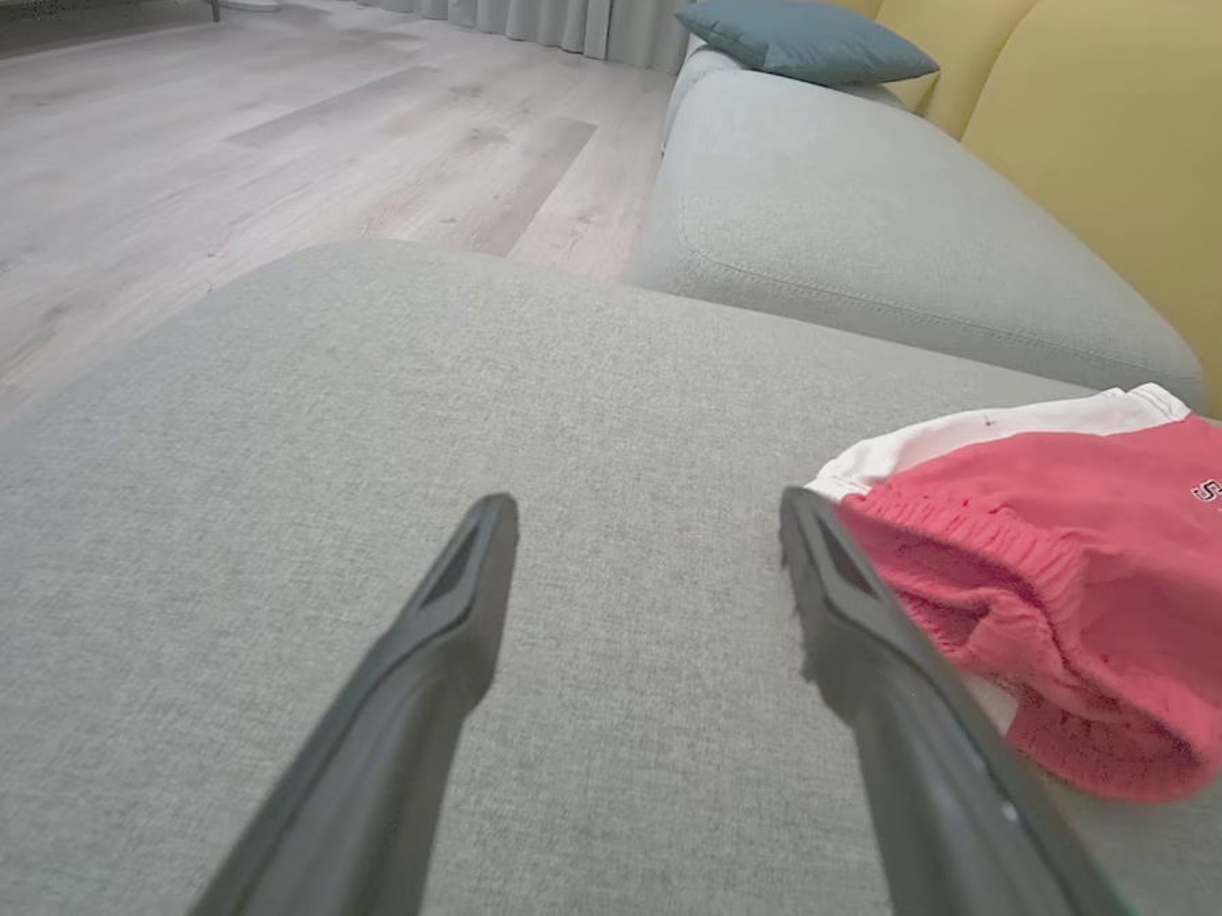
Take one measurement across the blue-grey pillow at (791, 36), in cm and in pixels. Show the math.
True span ≈ 65.1 cm
Edge pixels: (678, 11), (936, 68)
Apparent span = √((936 - 678)² + (68 - 11)²) = 264 px
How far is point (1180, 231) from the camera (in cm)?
75.7
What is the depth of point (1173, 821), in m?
0.19
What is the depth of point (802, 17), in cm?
157.2
